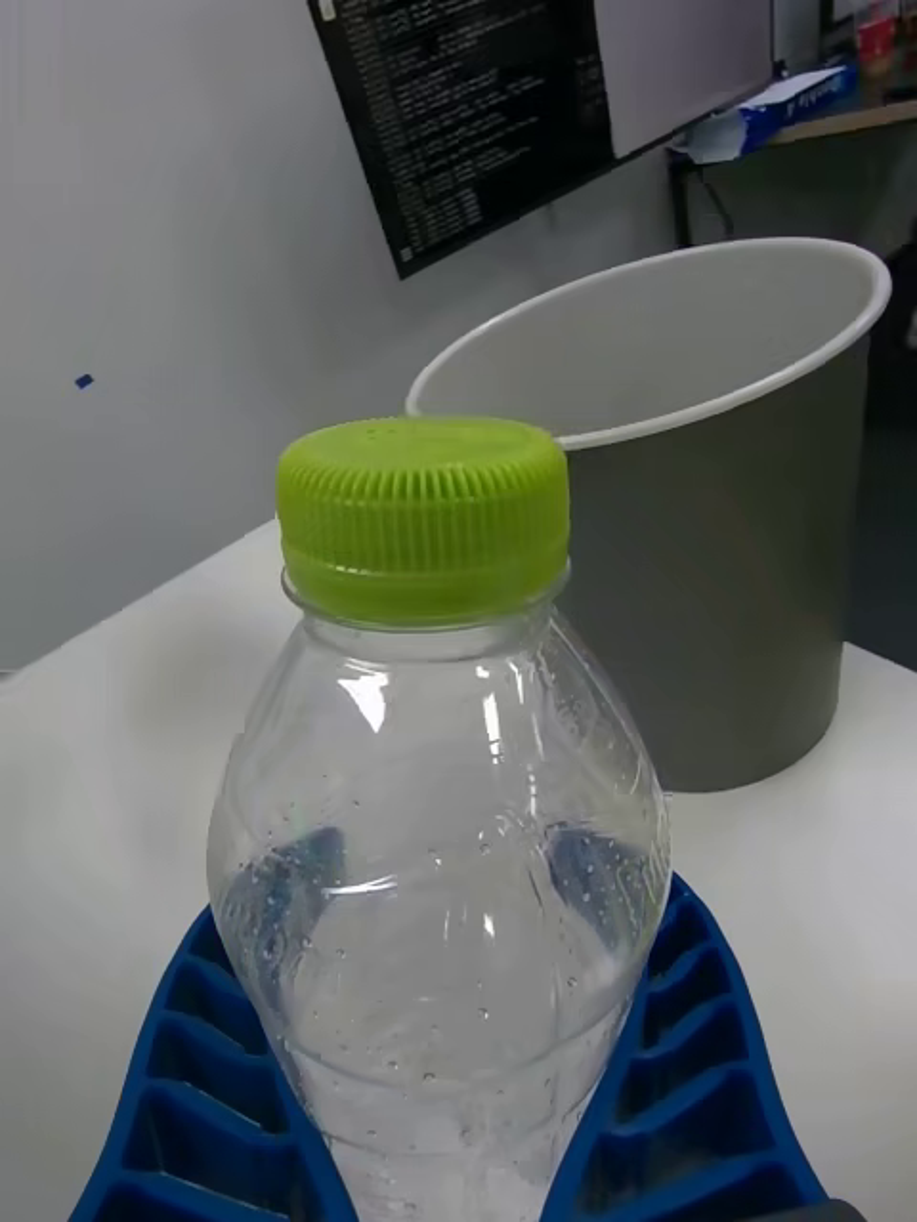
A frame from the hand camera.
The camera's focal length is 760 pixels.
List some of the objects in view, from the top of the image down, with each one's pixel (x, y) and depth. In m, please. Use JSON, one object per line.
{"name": "black monitor screen", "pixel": [465, 117], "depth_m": 1.402}
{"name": "gray trash bin", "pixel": [705, 405], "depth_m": 0.253}

